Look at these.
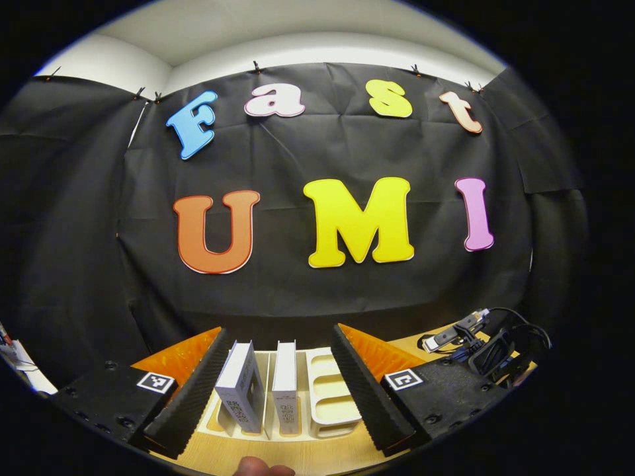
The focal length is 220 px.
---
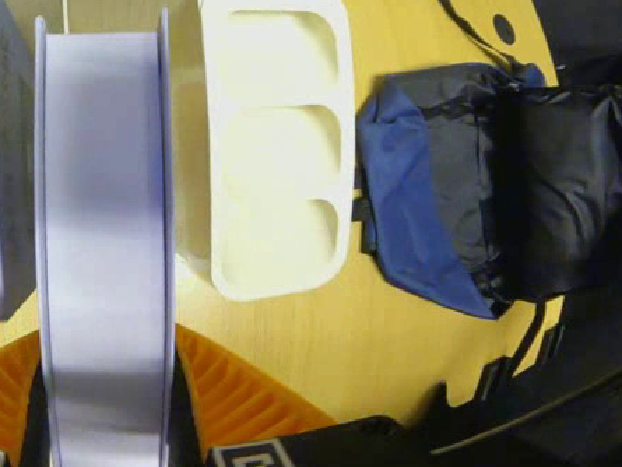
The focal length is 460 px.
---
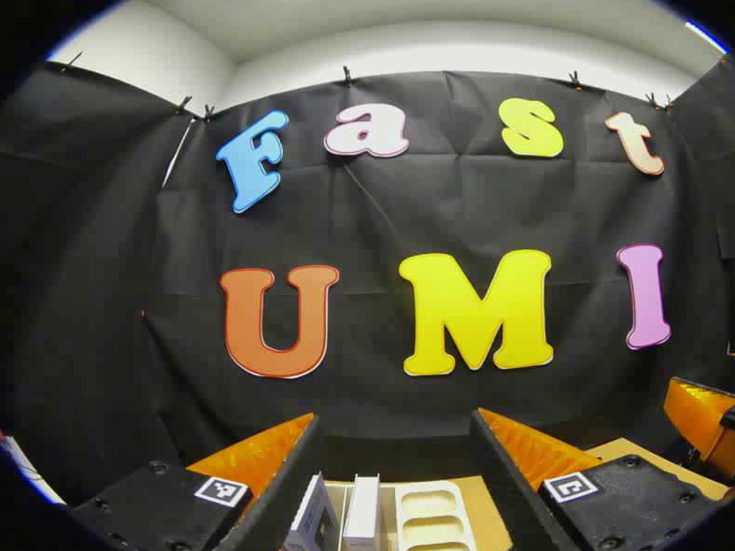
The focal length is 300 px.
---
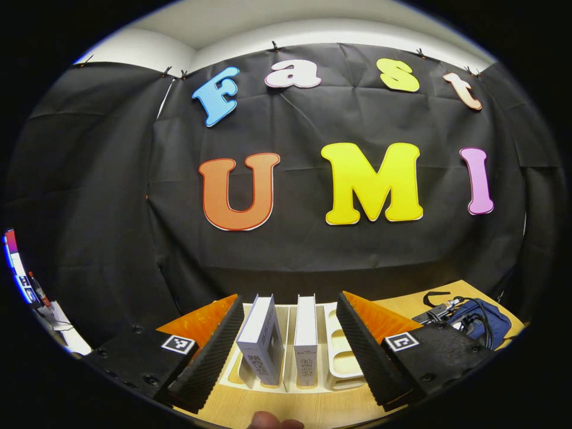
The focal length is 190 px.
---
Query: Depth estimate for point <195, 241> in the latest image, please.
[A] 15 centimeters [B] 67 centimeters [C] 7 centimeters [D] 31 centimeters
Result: B
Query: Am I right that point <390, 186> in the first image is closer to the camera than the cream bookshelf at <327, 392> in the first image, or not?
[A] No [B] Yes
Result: A
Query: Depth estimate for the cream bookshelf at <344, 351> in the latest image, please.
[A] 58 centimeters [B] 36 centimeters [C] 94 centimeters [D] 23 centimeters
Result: D
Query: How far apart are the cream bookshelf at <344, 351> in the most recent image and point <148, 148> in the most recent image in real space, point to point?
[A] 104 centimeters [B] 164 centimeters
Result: A
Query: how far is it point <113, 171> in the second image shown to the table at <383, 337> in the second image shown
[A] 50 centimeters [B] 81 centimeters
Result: A
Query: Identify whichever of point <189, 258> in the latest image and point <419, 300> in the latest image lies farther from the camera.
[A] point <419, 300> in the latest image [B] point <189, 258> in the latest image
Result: B
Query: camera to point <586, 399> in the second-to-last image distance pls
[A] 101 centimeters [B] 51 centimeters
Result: B
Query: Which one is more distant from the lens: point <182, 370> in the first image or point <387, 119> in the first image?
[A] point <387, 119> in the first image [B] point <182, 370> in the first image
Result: A
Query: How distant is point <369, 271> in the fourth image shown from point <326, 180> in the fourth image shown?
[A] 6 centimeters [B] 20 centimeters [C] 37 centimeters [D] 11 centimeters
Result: C
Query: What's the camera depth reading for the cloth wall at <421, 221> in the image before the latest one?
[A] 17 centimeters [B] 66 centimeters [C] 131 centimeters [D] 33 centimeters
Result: B
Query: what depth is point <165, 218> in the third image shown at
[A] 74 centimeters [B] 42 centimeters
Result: A
